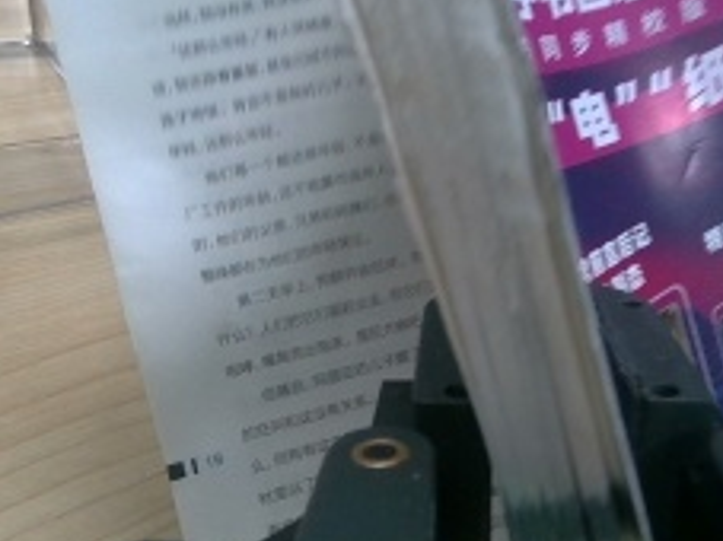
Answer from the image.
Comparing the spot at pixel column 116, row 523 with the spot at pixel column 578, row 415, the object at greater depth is the spot at pixel column 116, row 523.
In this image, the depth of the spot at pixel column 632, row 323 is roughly 9.0cm.
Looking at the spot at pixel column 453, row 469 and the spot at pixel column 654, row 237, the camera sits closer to the spot at pixel column 453, row 469.
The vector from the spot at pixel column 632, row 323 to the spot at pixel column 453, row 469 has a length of 3.3cm.
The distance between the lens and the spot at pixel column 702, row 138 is 14.8cm.
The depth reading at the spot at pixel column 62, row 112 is 30.2cm.
